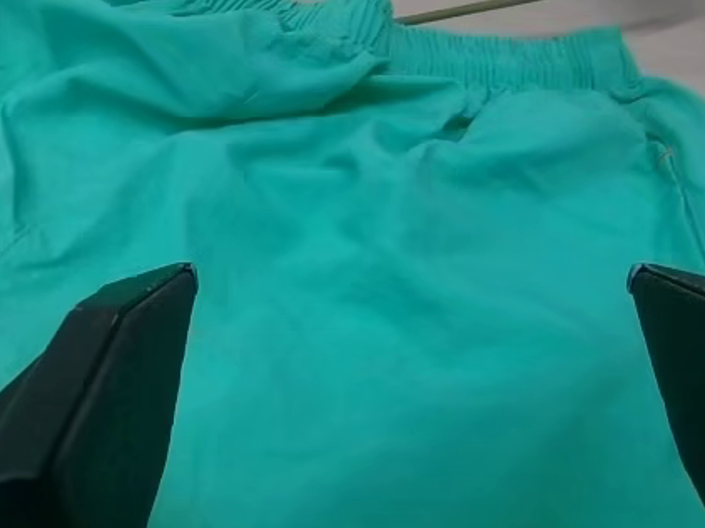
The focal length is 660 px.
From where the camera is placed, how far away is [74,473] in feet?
0.20

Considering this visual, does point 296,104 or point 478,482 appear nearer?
point 478,482

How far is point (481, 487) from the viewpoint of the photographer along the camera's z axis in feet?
0.52

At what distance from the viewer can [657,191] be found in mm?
228

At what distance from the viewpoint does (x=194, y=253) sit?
0.629 feet

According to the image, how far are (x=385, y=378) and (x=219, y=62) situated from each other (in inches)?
4.84

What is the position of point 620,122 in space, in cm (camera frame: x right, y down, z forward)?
(9.9, -5.2, 24.1)

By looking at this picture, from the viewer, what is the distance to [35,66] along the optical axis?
0.23 meters

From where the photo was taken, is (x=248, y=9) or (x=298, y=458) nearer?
(x=298, y=458)

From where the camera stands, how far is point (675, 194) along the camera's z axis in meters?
0.22

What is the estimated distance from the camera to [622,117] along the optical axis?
0.24 metres

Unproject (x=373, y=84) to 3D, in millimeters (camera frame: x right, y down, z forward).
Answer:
(7, -63, 231)

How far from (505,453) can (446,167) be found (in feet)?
0.32

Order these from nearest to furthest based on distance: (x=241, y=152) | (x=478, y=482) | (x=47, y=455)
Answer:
(x=47, y=455) < (x=478, y=482) < (x=241, y=152)

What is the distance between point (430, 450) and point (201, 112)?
13.3 cm

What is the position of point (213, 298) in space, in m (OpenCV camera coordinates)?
(-0.039, 0.010, 0.186)

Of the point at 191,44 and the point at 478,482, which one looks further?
the point at 191,44

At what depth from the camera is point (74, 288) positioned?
18.1 cm

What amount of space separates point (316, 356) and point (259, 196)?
2.25 inches

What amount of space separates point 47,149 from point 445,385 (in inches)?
5.62

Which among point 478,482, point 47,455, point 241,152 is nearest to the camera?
point 47,455

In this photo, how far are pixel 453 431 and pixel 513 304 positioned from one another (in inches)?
1.75

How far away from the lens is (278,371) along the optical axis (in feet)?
0.57
